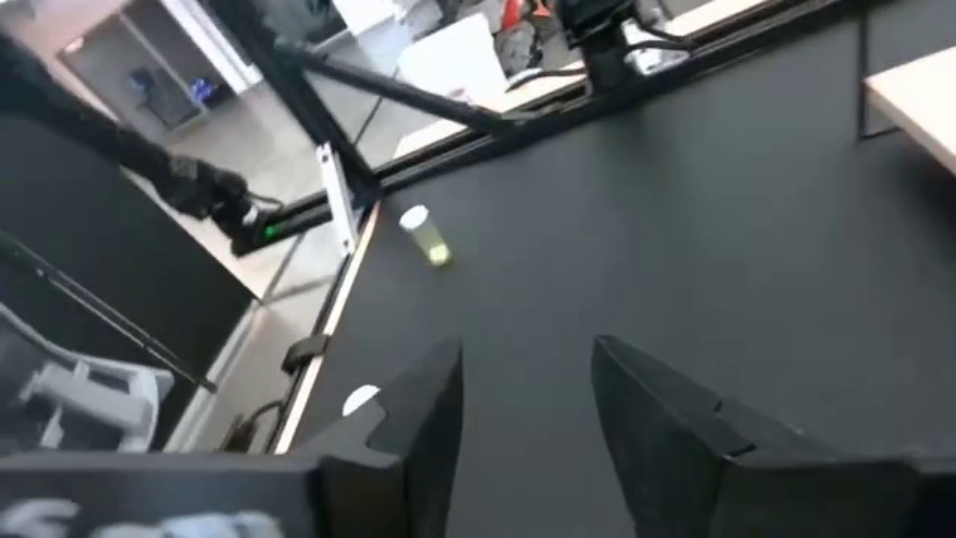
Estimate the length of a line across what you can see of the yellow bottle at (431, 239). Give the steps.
Physical size ≈ 6.7 cm
Endpoints: (408, 209), (448, 261)
Size in pixels = √((448 - 408)² + (261 - 209)²) = 66 px
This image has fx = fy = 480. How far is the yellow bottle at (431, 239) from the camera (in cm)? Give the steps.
Depth = focal length × physical size / size in pixels = 480 × 6.7 / 66 = 48.7 cm
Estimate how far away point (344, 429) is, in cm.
6.4
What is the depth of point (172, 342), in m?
2.07
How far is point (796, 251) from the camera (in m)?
0.32
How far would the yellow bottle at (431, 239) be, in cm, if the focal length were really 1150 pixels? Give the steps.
Depth = focal length × physical size / size in pixels = 1150 × 6.7 / 66 = 116.7 cm
